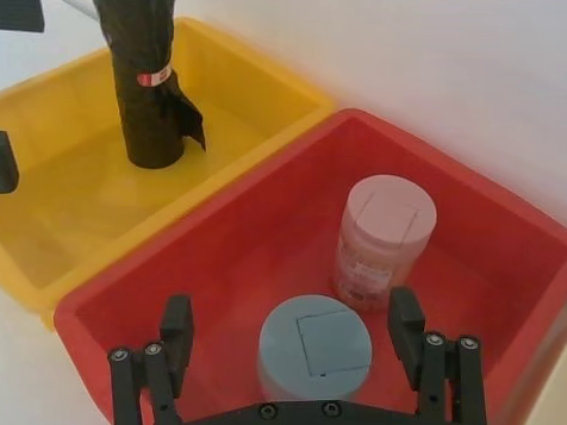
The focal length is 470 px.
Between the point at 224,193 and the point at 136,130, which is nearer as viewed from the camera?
the point at 224,193

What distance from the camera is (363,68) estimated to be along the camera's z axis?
1.108 feet

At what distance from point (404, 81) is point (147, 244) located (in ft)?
0.667

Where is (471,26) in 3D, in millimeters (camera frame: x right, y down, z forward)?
(109, -108, 271)

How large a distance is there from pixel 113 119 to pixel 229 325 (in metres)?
0.215

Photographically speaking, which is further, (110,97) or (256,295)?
(110,97)

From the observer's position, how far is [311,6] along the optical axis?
33.7 cm

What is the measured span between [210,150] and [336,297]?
16.8 cm

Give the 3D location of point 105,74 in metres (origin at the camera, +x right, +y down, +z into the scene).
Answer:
(-0.143, -0.111, 0.368)

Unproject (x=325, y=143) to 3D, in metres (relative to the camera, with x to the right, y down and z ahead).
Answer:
(0.029, -0.048, 0.324)

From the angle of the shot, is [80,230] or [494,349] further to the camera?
[80,230]

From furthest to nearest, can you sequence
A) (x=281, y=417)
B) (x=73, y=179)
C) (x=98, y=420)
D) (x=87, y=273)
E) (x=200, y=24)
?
(x=200, y=24) > (x=73, y=179) > (x=98, y=420) > (x=87, y=273) > (x=281, y=417)

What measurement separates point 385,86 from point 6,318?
29.7cm

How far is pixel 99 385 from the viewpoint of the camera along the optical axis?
0.201 metres

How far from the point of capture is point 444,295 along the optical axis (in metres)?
0.318

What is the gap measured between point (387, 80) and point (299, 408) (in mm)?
269

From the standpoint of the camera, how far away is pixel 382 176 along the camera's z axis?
0.274 m

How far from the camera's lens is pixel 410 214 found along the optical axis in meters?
0.258

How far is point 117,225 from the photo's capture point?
1.116ft

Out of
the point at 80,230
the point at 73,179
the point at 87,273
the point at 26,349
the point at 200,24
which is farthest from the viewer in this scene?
the point at 200,24

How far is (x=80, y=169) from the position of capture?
1.217ft

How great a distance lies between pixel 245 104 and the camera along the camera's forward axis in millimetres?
403

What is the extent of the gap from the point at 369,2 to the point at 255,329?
0.737ft
